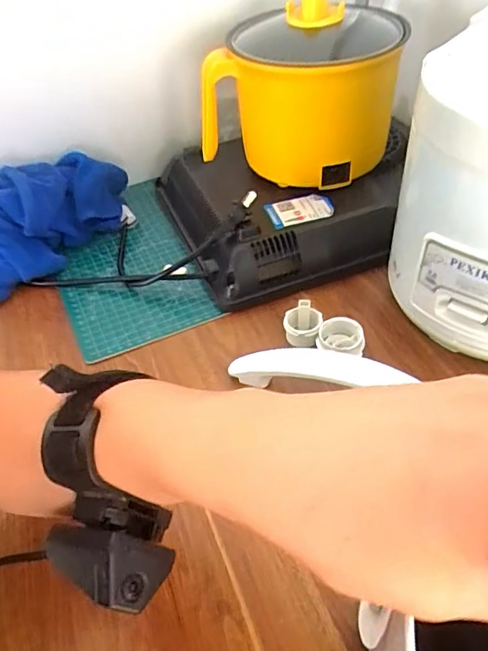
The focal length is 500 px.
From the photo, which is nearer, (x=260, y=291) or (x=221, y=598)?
(x=221, y=598)

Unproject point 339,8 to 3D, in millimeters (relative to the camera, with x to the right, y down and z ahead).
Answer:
(86, -283, 481)

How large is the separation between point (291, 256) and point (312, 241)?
0.025m

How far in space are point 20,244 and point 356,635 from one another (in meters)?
0.488

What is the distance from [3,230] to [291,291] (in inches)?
12.22

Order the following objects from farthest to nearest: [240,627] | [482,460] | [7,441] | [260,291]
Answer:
[260,291]
[240,627]
[7,441]
[482,460]

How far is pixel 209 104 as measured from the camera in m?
0.490

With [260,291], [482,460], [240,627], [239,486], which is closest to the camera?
[482,460]

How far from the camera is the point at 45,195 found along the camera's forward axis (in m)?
0.585

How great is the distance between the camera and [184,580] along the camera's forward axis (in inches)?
12.44

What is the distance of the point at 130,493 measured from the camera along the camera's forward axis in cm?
21.8

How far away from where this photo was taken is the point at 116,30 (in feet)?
1.384

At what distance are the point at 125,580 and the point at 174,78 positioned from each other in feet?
1.893

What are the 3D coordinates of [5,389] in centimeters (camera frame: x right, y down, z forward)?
(-13.3, 3.6, 27.8)

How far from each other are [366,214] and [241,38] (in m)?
0.217

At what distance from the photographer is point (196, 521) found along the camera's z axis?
0.348 m

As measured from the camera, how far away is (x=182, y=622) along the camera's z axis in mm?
298

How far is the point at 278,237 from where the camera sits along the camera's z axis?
50.3 centimetres

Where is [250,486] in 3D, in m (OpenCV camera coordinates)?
(0.002, 0.050, 0.151)

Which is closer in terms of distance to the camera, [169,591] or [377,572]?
[377,572]

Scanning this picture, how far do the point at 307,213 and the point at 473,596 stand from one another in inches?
16.18

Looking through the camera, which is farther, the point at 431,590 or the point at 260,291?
the point at 260,291

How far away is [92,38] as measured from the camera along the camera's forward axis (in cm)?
42.5
